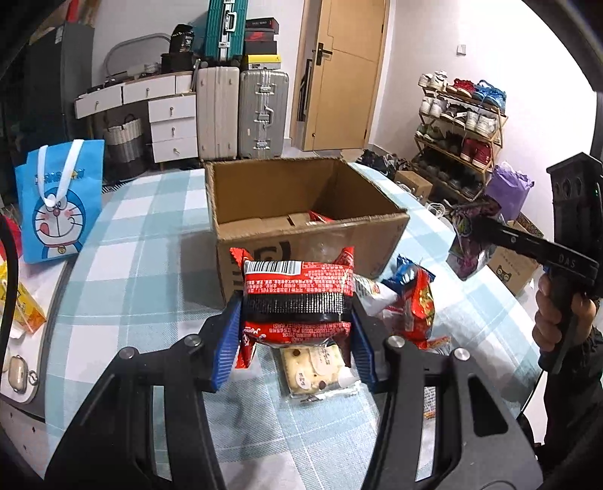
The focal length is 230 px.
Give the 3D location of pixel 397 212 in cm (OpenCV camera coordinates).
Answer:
(11.8, -2.8, 24.9)

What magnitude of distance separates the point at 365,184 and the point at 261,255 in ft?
0.591

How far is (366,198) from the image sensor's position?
0.990ft

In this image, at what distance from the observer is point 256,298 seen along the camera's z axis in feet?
0.343

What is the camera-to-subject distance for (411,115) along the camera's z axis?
201.7 centimetres

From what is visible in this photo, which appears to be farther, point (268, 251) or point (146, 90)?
point (146, 90)

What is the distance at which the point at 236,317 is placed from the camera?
0.329 ft

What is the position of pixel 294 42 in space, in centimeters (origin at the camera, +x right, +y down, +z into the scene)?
(-0.9, -191.6, 169.3)

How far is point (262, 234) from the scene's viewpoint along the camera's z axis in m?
0.187

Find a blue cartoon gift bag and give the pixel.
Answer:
(60, 200)

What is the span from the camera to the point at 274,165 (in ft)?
1.038

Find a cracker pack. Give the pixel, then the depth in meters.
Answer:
(320, 371), 0.185 meters

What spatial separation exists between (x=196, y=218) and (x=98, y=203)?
27.2 centimetres

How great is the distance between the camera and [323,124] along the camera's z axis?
2214 millimetres

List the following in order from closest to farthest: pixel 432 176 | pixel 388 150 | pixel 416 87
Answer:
pixel 432 176 < pixel 416 87 < pixel 388 150

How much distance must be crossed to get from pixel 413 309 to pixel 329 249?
98 millimetres

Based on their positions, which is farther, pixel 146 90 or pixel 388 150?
pixel 388 150

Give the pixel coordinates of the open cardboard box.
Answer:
(309, 226)

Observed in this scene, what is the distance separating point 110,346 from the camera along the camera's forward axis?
0.172 meters

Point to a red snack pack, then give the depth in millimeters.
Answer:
(298, 298), 104 millimeters

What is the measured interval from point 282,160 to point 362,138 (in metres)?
2.727
